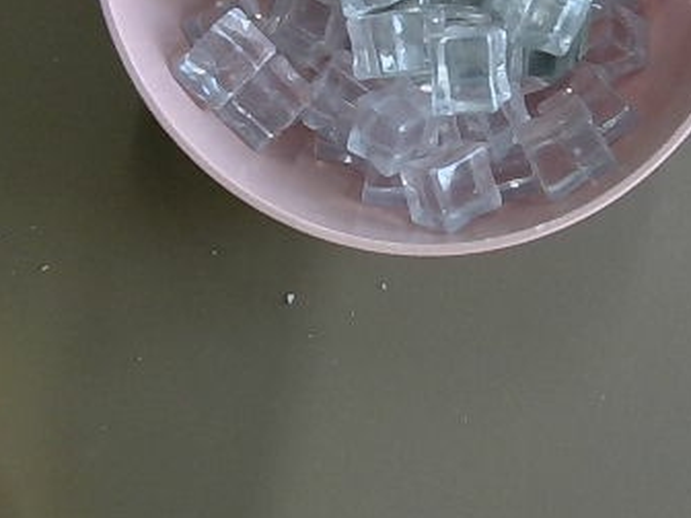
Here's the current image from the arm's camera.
(1) Which one's further back, point x=601, y=294 or point x=677, y=107?
Solution: point x=601, y=294
(2) Taking depth into account, what's the distance between point x=677, y=107 and point x=81, y=315 in centimetres? Number only.
Solution: 24.2
(3) From where this photo was taken, how far away is point x=81, y=315 in centimetres? Number only.
Solution: 38.9
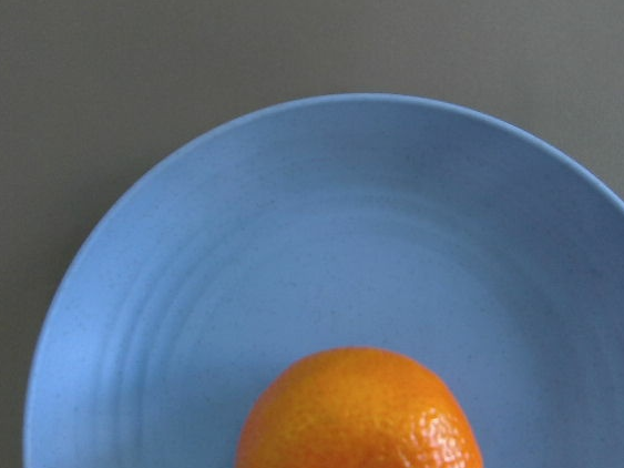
(4) Which one's further back, point x=361, y=17 or point x=421, y=153?
Solution: point x=361, y=17
(5) Taking depth into account, what's the distance between point x=128, y=31 and point x=600, y=308 in centimetres? Number only.
Solution: 21.5
(6) From where this photo was taken, how far away is point x=569, y=363 in centimetres? Number only.
Solution: 18.0
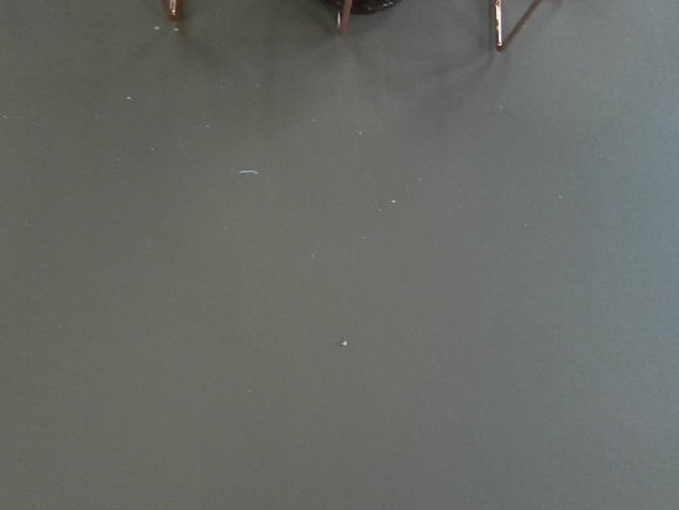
(7) Taking depth into account, what's the distance between point x=29, y=455 and point x=179, y=101 in centimetres? Number only.
Solution: 18.6
(8) From where this photo was taken, how far away is point x=548, y=508 in centimetres? Number only.
Solution: 29.1
